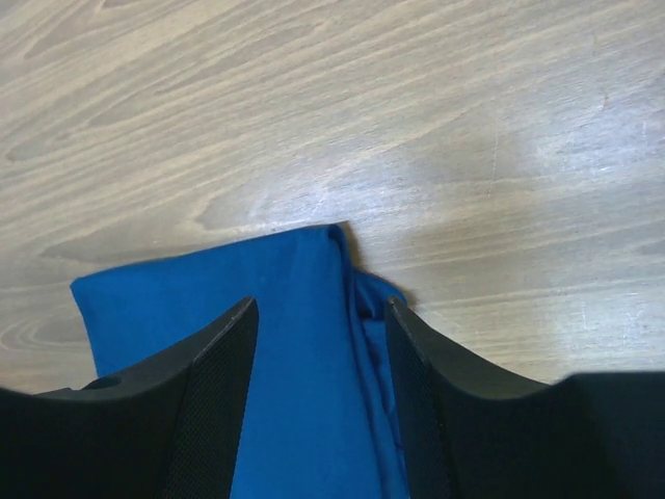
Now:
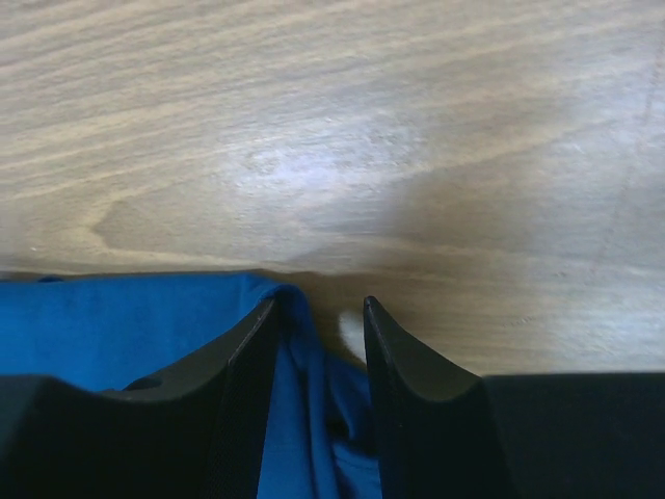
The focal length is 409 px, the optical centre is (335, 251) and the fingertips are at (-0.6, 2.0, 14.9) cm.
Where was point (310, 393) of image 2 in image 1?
[348, 290]
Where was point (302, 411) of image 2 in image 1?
[344, 301]
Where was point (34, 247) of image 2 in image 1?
[155, 241]
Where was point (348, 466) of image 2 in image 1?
[374, 331]
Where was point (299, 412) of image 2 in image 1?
[342, 302]
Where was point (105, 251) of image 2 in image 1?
[205, 233]
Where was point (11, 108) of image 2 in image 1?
[145, 152]
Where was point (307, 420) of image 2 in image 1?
[347, 309]
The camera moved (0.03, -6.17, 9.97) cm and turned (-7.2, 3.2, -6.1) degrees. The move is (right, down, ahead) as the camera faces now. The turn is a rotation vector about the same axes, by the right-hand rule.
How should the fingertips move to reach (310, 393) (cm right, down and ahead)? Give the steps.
Same point in image 1: (348, 290)
Lens distortion: small
With the camera's turn undone = (348, 290) rotated by (7.2, -3.2, 6.1) degrees = (324, 239)
Disparity in y = 239 − 393 = -154 px
Pixels from centre = 239 − 251 = -12 px
Depth = (focal length × move down − pixels from centre × move ahead) ÷ disparity = (409 × (-6.17) − (-12) × 9.97) ÷ (-154) = (-2523.53 − (-119.64)) ÷ (-154) = -2403.89 ÷ (-154) = 15.6 cm
Right of the camera = (x − centre x) × depth ÷ focal length = (310 − 335) × 15.6 ÷ 409 = -1.0 cm
Down from the camera = (y − centre y) × depth ÷ focal length = (393 − 251) × 15.6 ÷ 409 = 5.4 cm
Offset = (right, down, depth) − fingertips = (-1.0, 5.4, 15.6) − (-0.6, 2.0, 14.9) = (-0.4, 3.4, 0.7) cm
Between the fingers? no
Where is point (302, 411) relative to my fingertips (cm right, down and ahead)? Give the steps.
Same point in image 1: (344, 301)
Lens distortion: small
With the camera's turn undone = (344, 301) rotated by (7.2, -3.2, 6.1) degrees = (319, 249)
Disparity in y = 249 − 411 = -162 px
Pixels from centre = 249 − 251 = -2 px
Depth = (focal length × move down − pixels from centre × move ahead) ÷ disparity = (409 × (-6.17) − (-2) × 9.97) ÷ (-162) = (-2523.53 − (-19.94)) ÷ (-162) = -2503.59 ÷ (-162) = 15.5 cm
Right of the camera = (x − centre x) × depth ÷ focal length = (302 − 335) × 15.5 ÷ 409 = -1.3 cm
Down from the camera = (y − centre y) × depth ÷ focal length = (411 − 251) × 15.5 ÷ 409 = 6.1 cm
Offset = (right, down, depth) − fingertips = (-1.3, 6.1, 15.5) − (-0.6, 2.0, 14.9) = (-0.7, 4.1, 0.6) cm
Between the fingers? no
